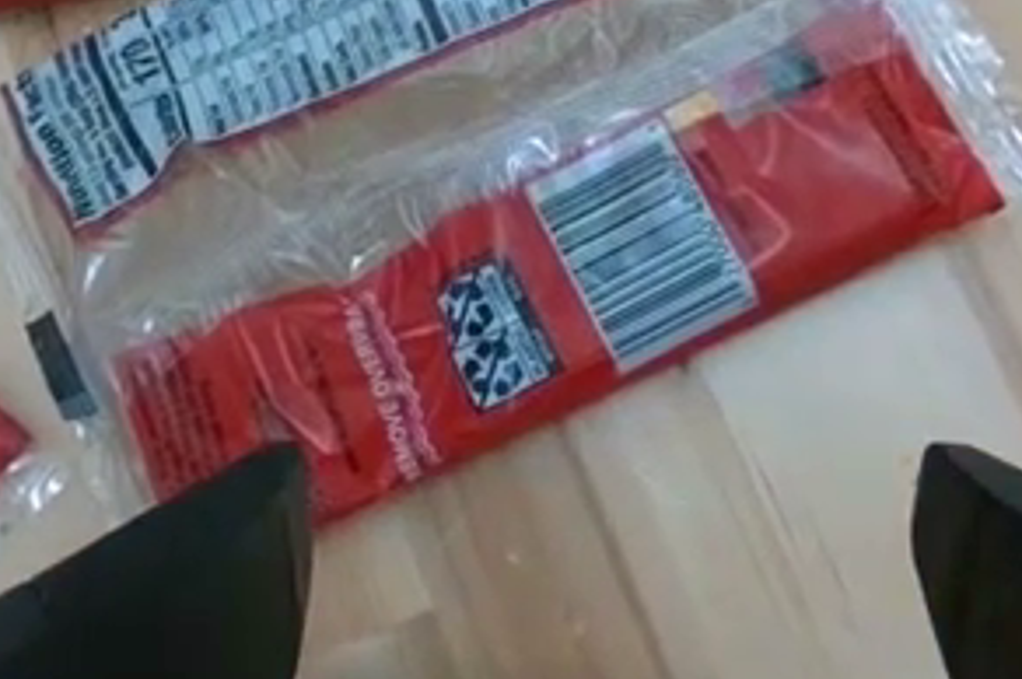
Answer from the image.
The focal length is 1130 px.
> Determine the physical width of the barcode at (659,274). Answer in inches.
1.1
